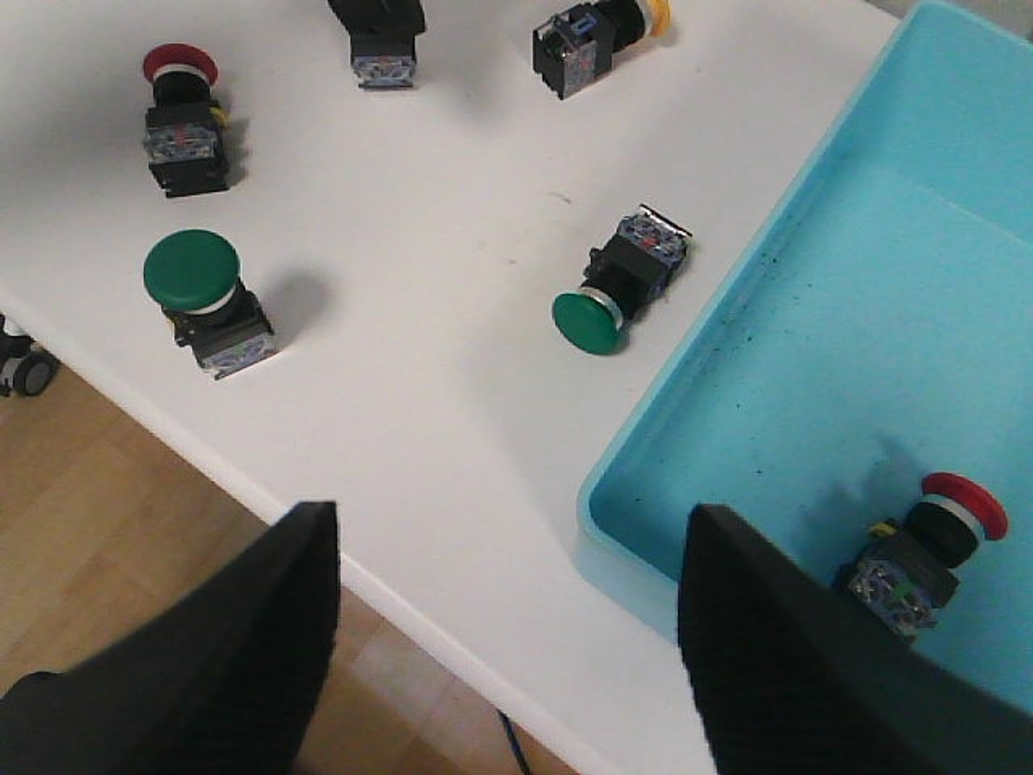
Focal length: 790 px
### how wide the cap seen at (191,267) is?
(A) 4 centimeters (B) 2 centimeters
(A)

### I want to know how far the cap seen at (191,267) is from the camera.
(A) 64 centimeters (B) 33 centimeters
(B)

